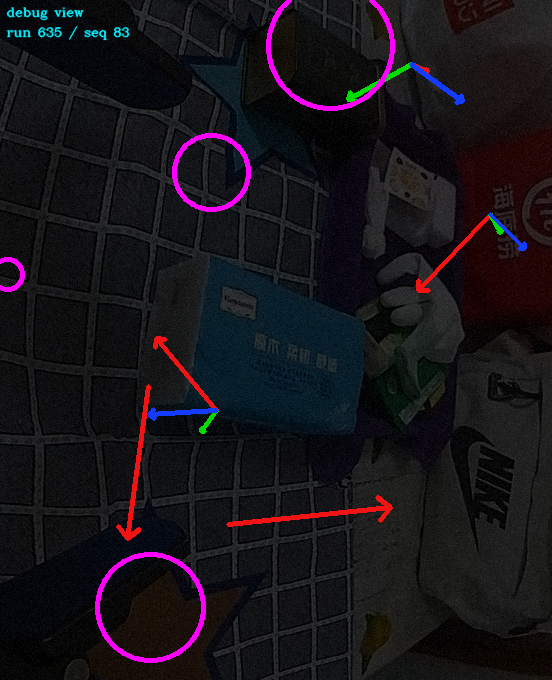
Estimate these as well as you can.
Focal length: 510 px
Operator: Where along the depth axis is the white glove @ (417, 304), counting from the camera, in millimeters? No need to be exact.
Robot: It's about 451 millimetres away.
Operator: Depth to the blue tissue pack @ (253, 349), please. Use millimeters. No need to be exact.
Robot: I'd estimate 296 millimetres.
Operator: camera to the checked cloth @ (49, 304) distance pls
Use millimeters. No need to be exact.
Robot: 267 millimetres, roughly.
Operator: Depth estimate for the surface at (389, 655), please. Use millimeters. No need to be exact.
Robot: Maybe 490 millimetres.
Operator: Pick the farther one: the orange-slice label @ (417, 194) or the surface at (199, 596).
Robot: The orange-slice label @ (417, 194) is the farther one.
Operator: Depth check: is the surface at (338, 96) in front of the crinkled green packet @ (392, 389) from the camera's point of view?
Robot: yes
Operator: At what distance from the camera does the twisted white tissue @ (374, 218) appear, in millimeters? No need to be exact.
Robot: Around 461 millimetres.
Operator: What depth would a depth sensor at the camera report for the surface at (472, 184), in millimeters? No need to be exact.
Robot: I'd estimate 584 millimetres.
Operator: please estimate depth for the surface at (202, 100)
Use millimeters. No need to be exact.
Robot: I'd estimate 343 millimetres.
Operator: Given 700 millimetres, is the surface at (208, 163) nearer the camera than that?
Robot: yes
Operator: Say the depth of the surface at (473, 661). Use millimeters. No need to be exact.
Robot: Close to 610 millimetres.
